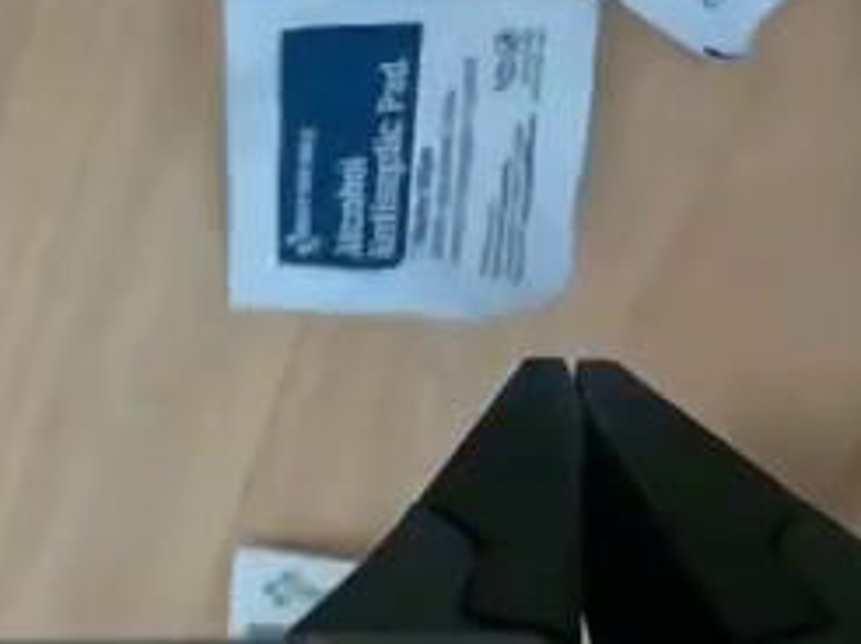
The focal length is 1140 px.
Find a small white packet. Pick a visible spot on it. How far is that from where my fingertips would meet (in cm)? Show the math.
Where the fingertips would meet: at (565, 398), depth ~ 11.0 cm
Small white packet: at (407, 85), depth ~ 15.1 cm
Forward = object depth - fingertip depth = 15.1 - 11.0 = 4.1 cm
Right of the fingertips ~ -1.7 cm
Down from the fingertips ~ -3.4 cm
Distance = sqrt(forward**2 + right**2 + down**2) = sqrt(4.1**2 + (-1.7)**2 + (-3.4)**2) = 5.6 cm
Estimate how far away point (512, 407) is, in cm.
9.4
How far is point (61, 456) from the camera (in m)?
0.165
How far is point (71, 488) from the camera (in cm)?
16.7
